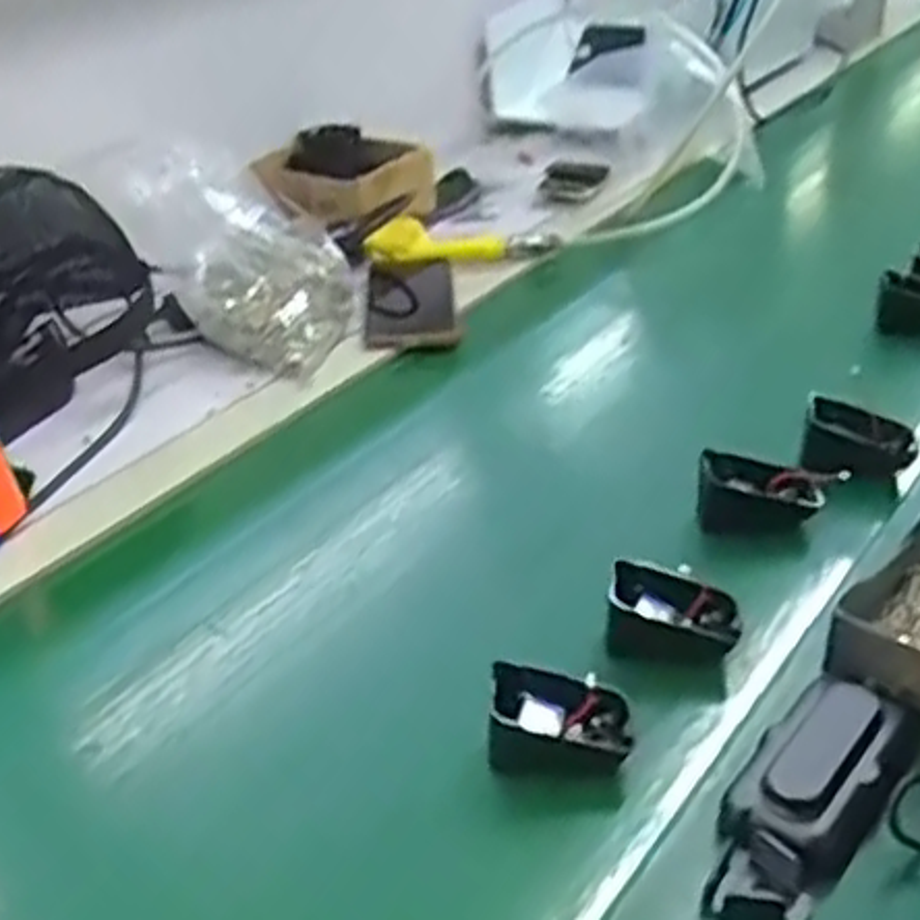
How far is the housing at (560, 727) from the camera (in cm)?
53.9
